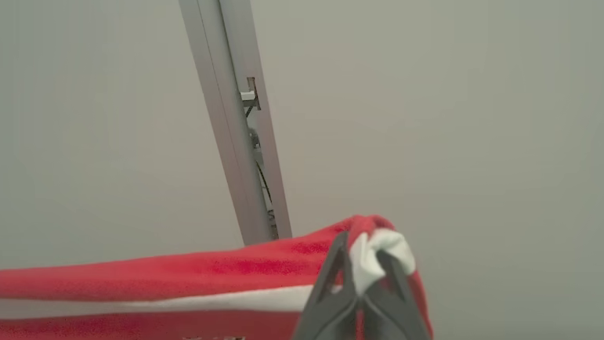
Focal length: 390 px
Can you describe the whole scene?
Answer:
A gripper at the bottom of the view pinches a soft cloth with bands of colour, which stretches off to the left. Behind it is a plain greyish surface, crossed by a tilted grey channel with small fittings and a dark cable inside.
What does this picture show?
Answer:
A dark gripper holds a piece of striped fabric in front of a plain pale surface with a slanting metal channel.
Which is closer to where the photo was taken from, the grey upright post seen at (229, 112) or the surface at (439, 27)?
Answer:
surface at (439, 27)
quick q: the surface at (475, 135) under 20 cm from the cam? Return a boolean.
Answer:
false
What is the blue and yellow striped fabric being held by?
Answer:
The fabric is red and white, not blue and yellow, and a gripper is holding it.
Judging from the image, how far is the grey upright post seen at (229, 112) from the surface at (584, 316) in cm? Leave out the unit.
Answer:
54.1
